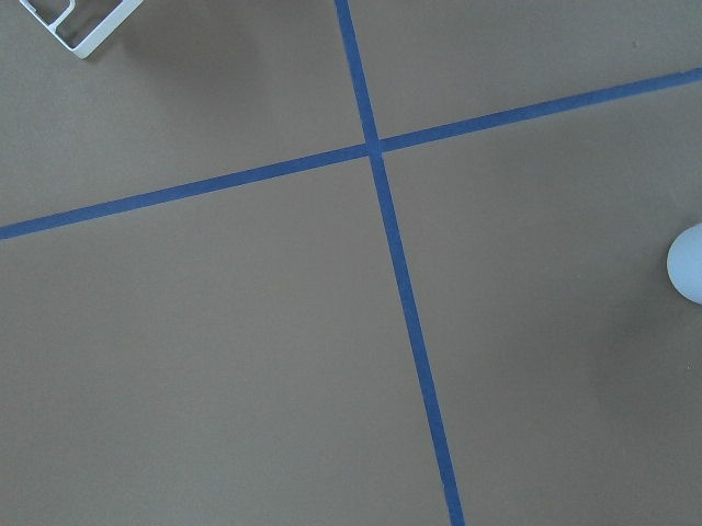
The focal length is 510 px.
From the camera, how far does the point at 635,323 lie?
36.9 cm

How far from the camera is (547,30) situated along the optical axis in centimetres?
37.8

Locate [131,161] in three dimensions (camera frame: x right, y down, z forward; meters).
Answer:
(-0.168, -0.080, 0.389)

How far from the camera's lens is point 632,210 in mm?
372

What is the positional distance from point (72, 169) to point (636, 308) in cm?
43.4

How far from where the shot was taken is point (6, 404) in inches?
15.25

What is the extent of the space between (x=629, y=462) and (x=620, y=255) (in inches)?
5.90

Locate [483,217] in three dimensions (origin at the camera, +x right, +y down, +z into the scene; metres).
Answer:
(0.097, -0.036, 0.376)

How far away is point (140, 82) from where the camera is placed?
1.280ft

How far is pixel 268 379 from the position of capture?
37.9 cm

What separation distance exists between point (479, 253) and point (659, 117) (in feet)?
0.542

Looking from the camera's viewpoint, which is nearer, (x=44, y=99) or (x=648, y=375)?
(x=648, y=375)

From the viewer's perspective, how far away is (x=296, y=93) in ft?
1.262

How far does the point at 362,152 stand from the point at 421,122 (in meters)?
0.050

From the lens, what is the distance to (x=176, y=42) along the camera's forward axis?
0.390 m

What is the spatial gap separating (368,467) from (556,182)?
251 millimetres

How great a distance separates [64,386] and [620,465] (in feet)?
1.363

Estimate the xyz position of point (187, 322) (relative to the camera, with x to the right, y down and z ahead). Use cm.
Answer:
(-12.3, 4.3, 38.3)

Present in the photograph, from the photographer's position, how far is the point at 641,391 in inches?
14.48
